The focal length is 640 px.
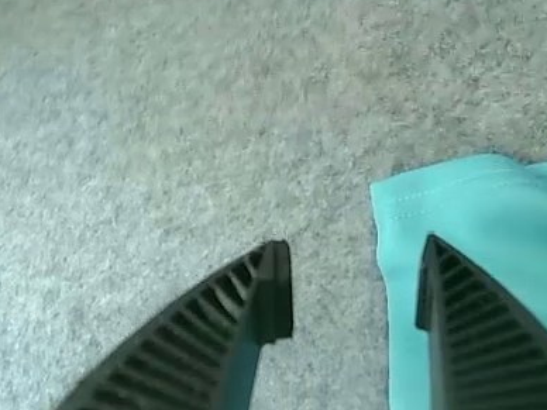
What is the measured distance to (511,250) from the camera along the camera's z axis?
20.6 cm

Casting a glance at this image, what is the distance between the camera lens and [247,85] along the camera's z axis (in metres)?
0.328

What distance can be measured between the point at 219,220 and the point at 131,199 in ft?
0.204

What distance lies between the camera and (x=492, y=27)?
0.262 m

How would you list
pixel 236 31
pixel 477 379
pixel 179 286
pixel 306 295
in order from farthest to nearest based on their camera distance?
pixel 236 31, pixel 179 286, pixel 306 295, pixel 477 379

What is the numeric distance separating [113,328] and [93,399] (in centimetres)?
23.2

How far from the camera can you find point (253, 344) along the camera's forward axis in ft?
0.376

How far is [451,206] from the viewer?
0.732 ft

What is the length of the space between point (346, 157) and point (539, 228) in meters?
0.098

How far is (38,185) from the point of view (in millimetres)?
390

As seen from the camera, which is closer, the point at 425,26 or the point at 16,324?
the point at 425,26

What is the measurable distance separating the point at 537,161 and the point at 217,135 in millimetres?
160

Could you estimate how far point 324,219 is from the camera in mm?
273

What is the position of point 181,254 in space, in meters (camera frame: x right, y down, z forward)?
(-0.043, 0.023, 0.310)

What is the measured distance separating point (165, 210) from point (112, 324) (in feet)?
0.193

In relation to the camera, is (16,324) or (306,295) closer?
(306,295)

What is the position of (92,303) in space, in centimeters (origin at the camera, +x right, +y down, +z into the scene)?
(-8.9, 4.8, 32.9)

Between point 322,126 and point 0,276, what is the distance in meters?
0.206

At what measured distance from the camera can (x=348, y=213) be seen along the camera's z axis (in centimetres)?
26.7

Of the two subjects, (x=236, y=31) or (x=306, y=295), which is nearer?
(x=306, y=295)

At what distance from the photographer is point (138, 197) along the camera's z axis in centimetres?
34.0

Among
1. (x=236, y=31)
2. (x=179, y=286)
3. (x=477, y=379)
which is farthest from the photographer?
(x=236, y=31)

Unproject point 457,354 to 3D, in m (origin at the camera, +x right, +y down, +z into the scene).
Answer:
(0.028, 0.023, 0.097)
